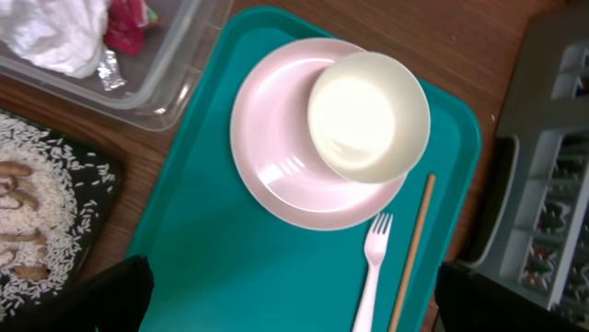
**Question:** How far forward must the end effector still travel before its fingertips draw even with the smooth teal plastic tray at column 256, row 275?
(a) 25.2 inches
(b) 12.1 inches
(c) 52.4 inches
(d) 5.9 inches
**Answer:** (d) 5.9 inches

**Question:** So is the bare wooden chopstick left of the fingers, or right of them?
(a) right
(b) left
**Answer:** (a) right

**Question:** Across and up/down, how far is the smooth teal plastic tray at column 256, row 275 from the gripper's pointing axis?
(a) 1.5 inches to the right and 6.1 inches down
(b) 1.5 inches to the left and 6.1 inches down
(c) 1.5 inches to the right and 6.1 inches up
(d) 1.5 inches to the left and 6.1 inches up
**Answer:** (b) 1.5 inches to the left and 6.1 inches down

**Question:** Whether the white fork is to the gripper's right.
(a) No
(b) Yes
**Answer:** (b) Yes

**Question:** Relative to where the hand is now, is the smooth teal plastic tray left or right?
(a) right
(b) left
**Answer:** (b) left

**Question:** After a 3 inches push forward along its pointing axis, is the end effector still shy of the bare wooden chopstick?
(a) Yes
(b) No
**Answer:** (a) Yes

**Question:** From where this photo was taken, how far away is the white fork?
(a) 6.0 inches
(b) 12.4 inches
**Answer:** (b) 12.4 inches

